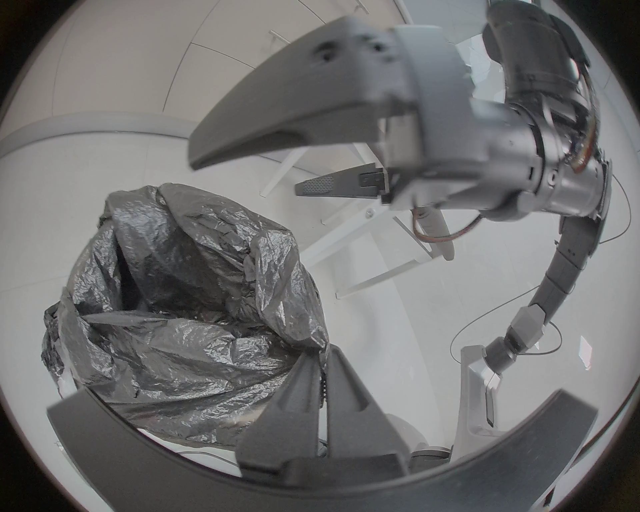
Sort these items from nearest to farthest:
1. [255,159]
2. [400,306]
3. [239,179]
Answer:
[239,179]
[255,159]
[400,306]

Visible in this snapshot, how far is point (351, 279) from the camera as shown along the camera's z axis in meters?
0.827

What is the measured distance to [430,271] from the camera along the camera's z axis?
1.040 meters

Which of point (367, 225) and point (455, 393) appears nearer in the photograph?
point (367, 225)

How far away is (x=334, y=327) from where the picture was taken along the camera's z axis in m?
0.620

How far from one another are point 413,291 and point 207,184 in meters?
1.307

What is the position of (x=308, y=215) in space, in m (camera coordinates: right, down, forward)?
(-0.054, -0.187, 0.779)

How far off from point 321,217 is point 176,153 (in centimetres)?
66.5

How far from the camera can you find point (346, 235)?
10.43 inches

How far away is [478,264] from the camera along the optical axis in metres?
0.838

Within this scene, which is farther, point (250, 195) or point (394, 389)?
point (394, 389)

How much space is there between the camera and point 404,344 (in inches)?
37.87

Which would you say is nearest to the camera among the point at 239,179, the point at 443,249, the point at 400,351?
the point at 443,249

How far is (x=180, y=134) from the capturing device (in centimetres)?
41.5

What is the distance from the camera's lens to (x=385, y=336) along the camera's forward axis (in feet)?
2.770

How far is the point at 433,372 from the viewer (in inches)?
40.95

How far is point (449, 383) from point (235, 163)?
1.946 metres

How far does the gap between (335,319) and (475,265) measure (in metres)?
0.956

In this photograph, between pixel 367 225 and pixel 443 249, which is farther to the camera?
pixel 443 249

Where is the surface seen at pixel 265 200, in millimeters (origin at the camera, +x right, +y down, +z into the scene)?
(-209, -212, 622)

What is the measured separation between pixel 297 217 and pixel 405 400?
45.51 inches

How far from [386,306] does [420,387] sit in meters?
0.682

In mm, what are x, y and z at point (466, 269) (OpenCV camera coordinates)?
(930, 82, 890)
